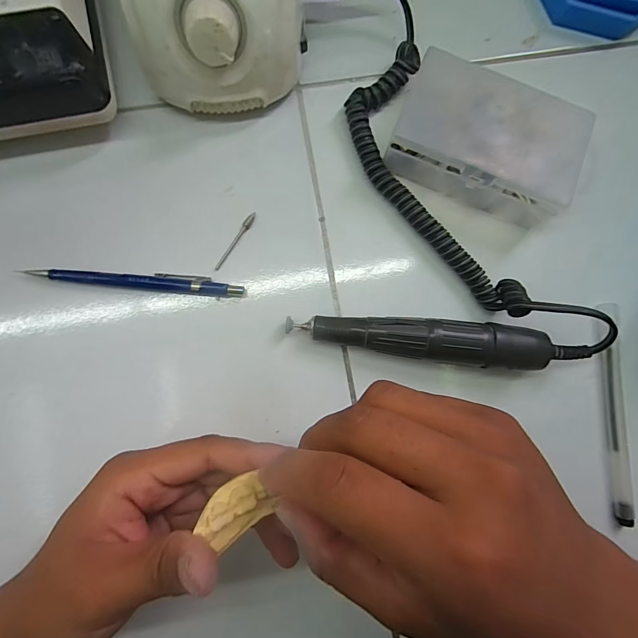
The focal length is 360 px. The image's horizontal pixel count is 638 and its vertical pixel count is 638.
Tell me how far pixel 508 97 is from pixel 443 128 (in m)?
0.041

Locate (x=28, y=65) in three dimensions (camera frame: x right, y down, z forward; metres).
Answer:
(-0.151, -0.131, 0.185)

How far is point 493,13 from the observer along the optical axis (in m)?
0.264

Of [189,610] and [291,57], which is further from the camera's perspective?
[189,610]

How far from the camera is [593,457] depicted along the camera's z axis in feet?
0.776

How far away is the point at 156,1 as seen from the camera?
0.612 feet

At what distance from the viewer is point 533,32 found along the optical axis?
10.33 inches

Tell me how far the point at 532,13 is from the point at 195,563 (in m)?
0.396

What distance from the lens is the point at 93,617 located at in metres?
0.139

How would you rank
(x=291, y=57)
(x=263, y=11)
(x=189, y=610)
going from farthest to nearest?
1. (x=189, y=610)
2. (x=291, y=57)
3. (x=263, y=11)

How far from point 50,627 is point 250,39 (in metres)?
0.297

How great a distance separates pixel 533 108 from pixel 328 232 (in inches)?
5.79

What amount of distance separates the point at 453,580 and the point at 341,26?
32.1 centimetres

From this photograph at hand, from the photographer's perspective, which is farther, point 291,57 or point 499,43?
point 499,43

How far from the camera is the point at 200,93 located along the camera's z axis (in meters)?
0.222

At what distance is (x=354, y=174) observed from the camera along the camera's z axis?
249mm

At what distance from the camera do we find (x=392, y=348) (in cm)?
21.7

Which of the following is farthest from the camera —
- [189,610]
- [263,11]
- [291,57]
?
[189,610]

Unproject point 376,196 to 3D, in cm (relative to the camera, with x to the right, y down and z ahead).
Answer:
(4.0, -8.5, 24.8)

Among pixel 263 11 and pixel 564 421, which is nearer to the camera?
pixel 263 11

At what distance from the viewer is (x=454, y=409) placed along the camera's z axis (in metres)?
0.143

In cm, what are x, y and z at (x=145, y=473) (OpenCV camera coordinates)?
(-7.9, 7.1, 16.3)

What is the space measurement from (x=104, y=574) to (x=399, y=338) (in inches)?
6.96
